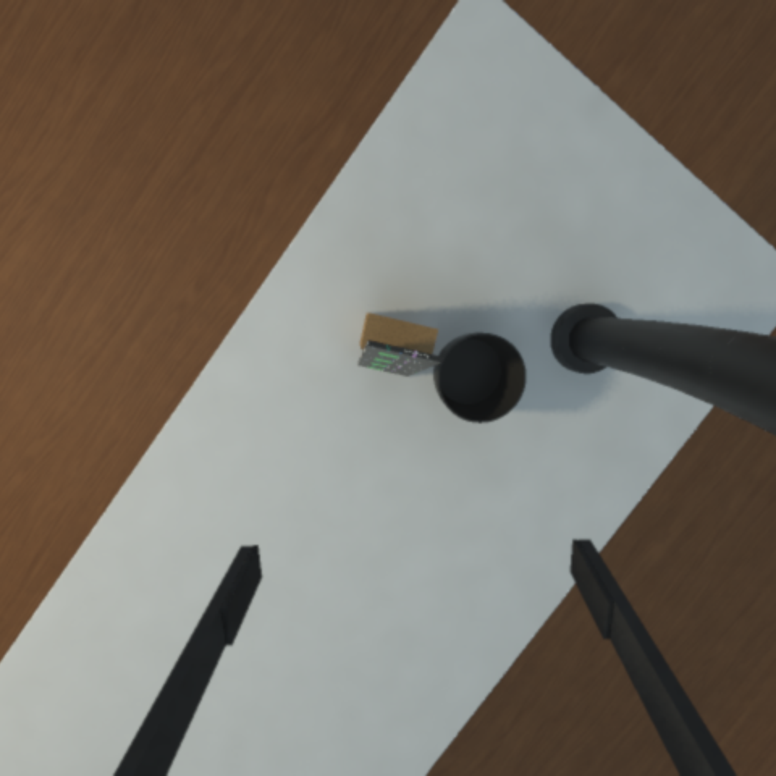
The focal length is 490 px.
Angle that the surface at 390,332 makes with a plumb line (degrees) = 90
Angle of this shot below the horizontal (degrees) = 81
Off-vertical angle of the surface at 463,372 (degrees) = 90
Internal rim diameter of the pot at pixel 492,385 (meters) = 0.100
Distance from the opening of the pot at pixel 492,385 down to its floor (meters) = 0.068
